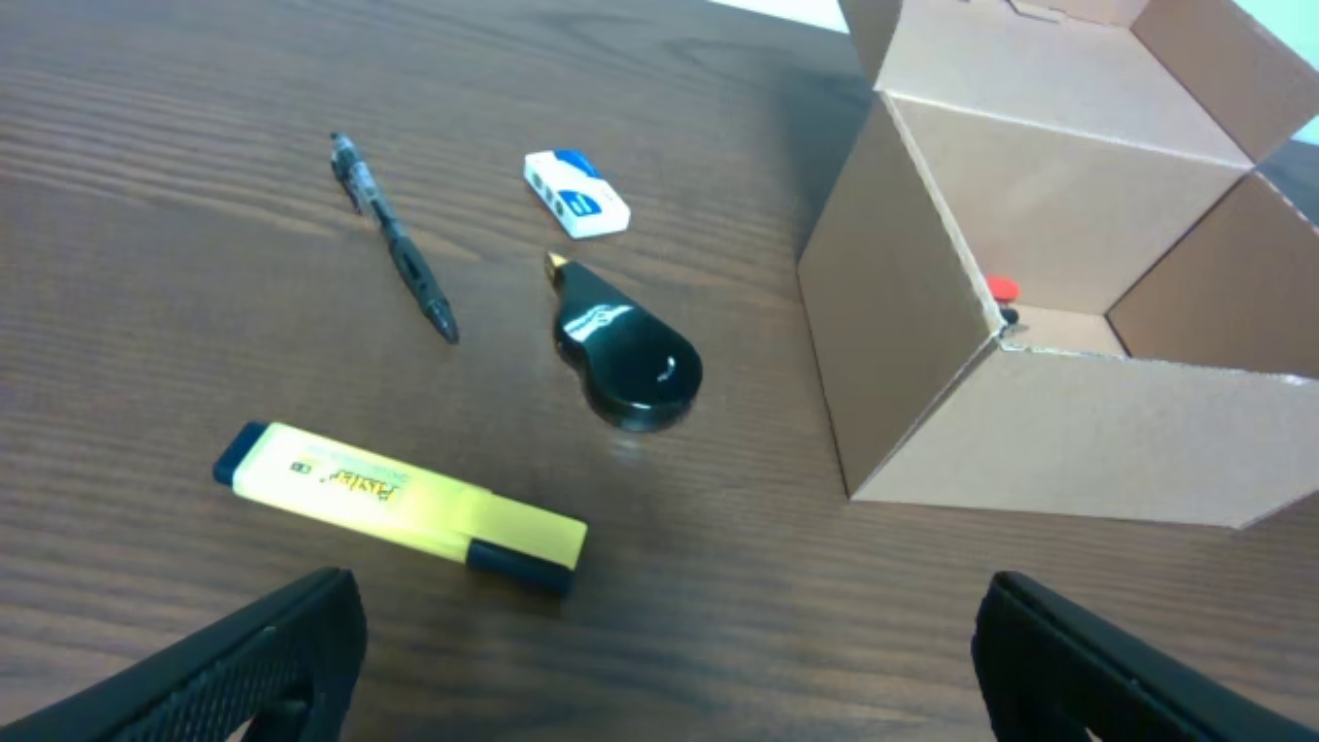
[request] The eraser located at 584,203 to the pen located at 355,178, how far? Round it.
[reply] 10 centimetres
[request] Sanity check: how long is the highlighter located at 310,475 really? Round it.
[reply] 11 centimetres
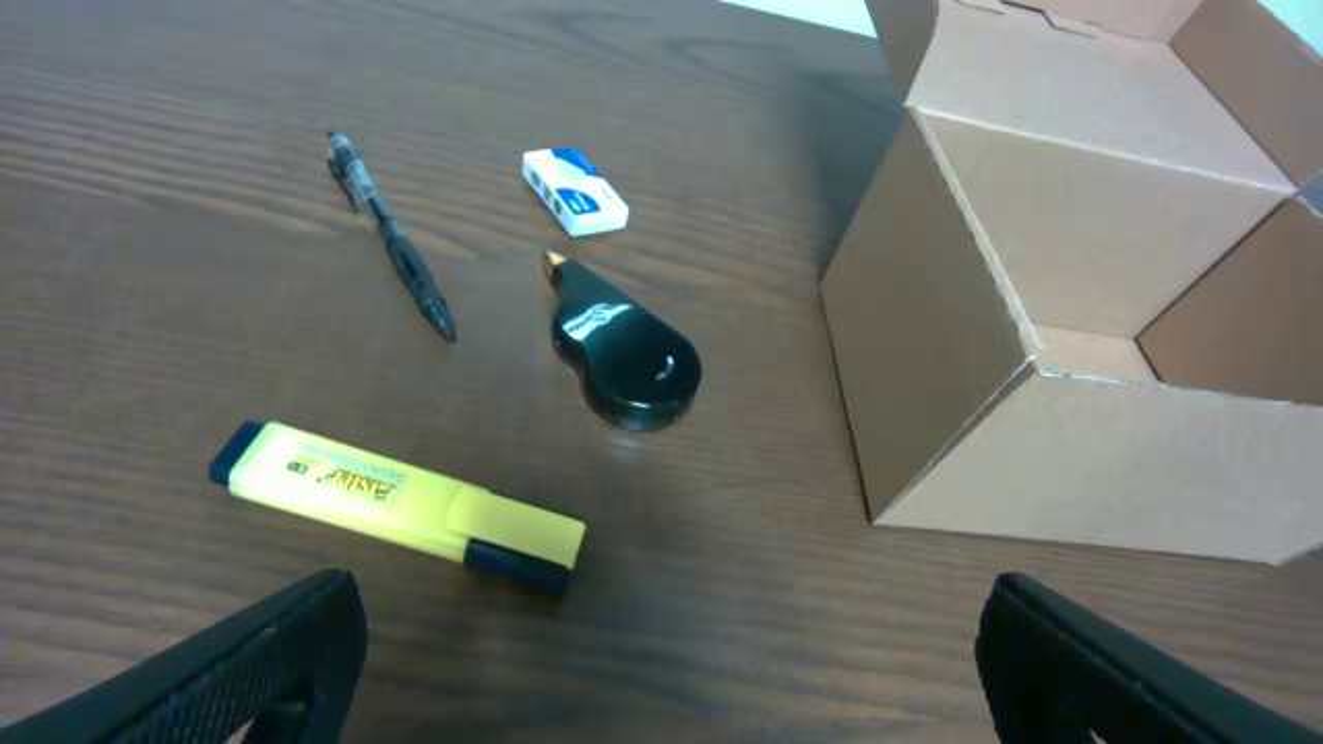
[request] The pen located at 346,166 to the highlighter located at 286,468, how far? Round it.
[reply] 16 centimetres
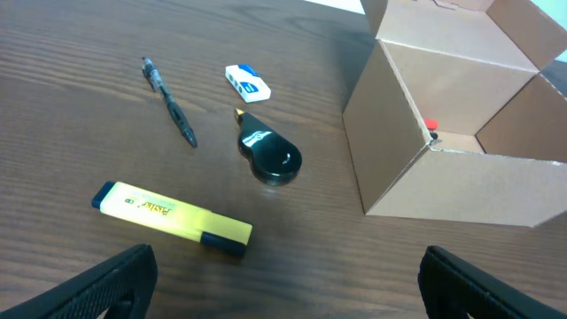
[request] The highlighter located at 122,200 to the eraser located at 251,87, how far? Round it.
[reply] 17 centimetres
